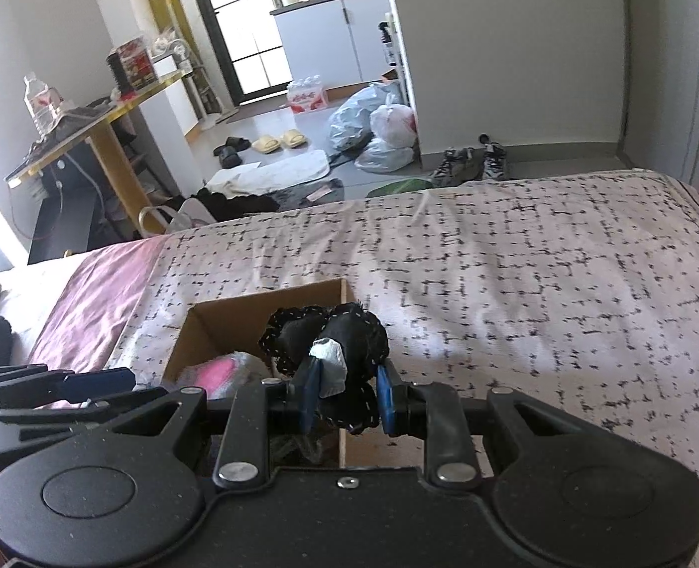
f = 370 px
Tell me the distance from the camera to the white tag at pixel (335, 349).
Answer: The image puts the white tag at pixel (335, 349) at a depth of 13.8 cm.
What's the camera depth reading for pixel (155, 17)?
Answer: From the look of it, pixel (155, 17) is 219.2 cm from the camera.
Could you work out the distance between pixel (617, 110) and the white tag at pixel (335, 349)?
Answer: The Euclidean distance from pixel (617, 110) to the white tag at pixel (335, 349) measures 169.4 cm.
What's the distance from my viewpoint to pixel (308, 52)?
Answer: Pixel (308, 52) sits 218.7 cm from the camera.
